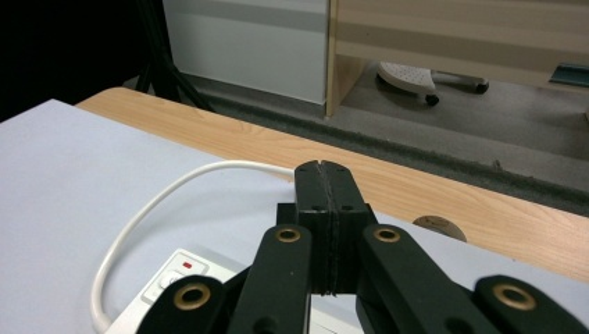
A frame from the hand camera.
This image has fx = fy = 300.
Q: For this photo, is the point at column 541, row 116 or the point at column 498, row 50 closer to the camera?
A: The point at column 498, row 50
Q: What's farther from the viewpoint: the point at column 299, row 240 or the point at column 470, row 114?
A: The point at column 470, row 114
Q: Along the viewing direction, how far away is the point at column 193, row 36?
A: 157.1 cm
Q: Roughly how far is the point at column 498, row 50 from the point at column 163, row 258 in the actual scene?
A: 130.3 cm
